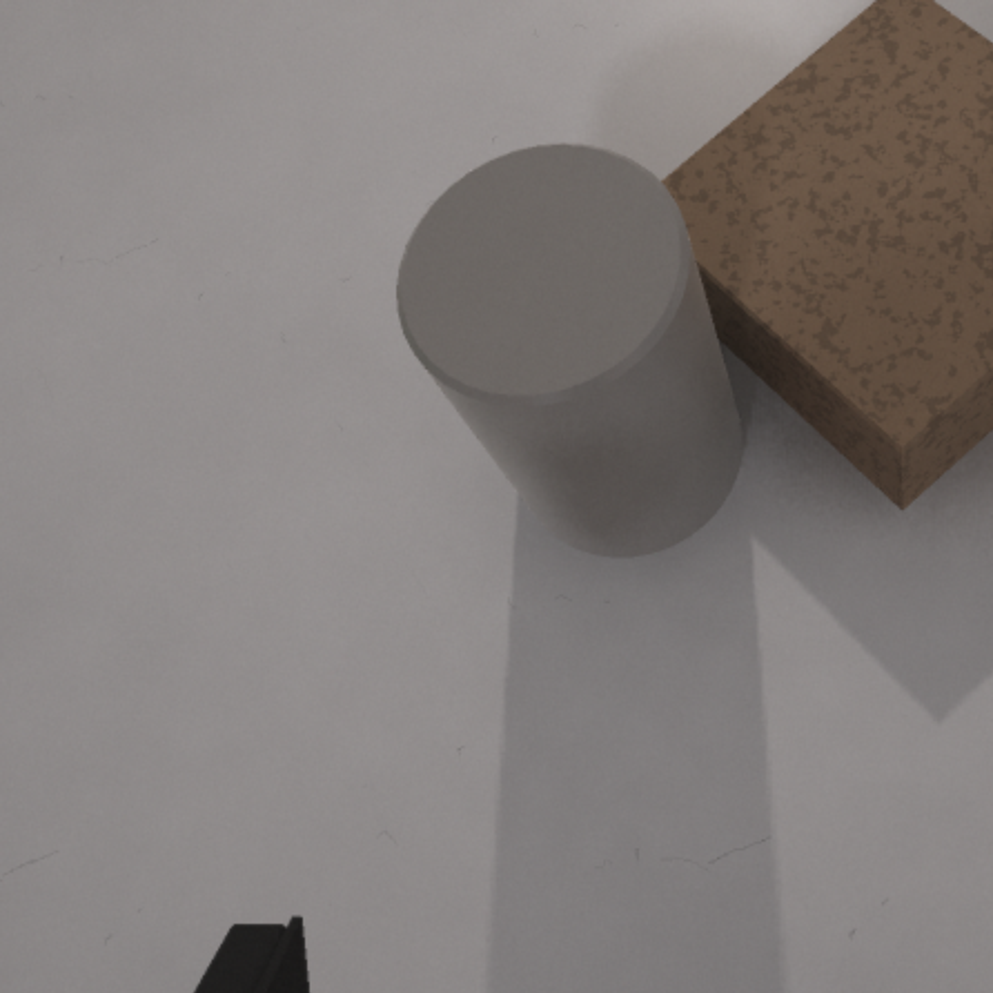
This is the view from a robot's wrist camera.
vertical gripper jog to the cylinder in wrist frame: up by 6.8 cm
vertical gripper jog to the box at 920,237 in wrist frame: up by 8.3 cm
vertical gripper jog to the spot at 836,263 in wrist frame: up by 7.7 cm
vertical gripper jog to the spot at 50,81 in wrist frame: up by 12.0 cm
